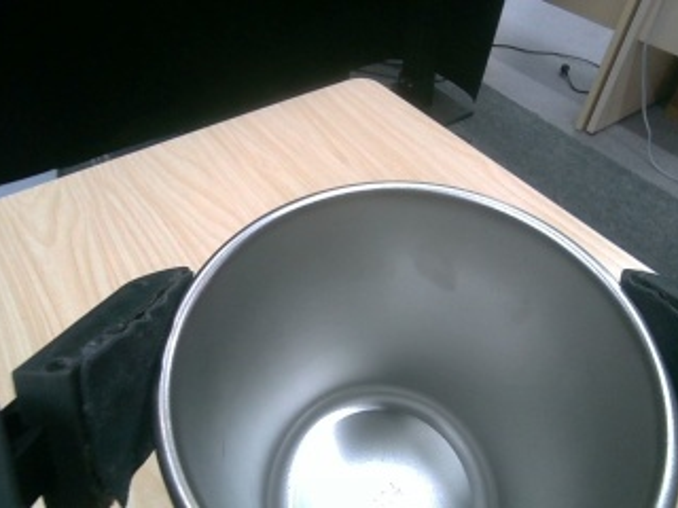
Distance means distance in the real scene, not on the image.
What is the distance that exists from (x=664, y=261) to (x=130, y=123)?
1281 millimetres

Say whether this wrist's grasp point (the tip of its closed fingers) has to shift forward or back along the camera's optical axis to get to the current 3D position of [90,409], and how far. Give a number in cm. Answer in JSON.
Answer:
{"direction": "back", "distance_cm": 5.3}

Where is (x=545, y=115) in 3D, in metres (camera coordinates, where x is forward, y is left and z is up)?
(1.587, -0.727, 0.489)

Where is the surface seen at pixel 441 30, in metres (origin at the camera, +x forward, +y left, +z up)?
(1.297, -0.294, 0.638)

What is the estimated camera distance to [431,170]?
416 mm

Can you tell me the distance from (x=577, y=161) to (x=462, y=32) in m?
0.538

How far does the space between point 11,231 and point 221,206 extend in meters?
0.163

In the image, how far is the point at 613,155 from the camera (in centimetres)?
143.2

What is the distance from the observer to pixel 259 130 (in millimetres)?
459

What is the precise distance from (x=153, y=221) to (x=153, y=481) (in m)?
0.203

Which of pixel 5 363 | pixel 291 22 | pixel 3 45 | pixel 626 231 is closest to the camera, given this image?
pixel 5 363

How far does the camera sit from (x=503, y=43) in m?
1.958

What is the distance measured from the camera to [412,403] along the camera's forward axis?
0.109 meters

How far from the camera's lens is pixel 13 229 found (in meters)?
0.373

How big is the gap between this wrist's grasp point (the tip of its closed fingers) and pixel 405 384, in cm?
2.5

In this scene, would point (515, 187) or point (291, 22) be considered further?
point (291, 22)

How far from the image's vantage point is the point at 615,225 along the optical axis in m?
1.230

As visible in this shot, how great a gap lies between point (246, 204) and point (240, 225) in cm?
2.5

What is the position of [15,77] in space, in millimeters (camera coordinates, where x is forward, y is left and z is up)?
(718, 492, 270)

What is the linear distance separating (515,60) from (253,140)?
176.0cm

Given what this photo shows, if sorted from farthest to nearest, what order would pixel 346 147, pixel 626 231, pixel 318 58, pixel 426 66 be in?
pixel 426 66, pixel 626 231, pixel 318 58, pixel 346 147

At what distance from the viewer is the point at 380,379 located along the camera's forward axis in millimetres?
109

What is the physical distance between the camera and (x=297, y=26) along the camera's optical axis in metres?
0.934

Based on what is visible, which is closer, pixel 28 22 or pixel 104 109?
pixel 28 22

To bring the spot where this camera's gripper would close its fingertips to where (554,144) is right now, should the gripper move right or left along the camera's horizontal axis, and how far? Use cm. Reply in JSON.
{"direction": "right", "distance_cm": 68.8}

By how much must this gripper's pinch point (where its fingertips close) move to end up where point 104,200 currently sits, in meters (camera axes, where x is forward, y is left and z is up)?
(0.283, 0.210, 0.052)

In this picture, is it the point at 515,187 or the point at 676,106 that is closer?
the point at 515,187
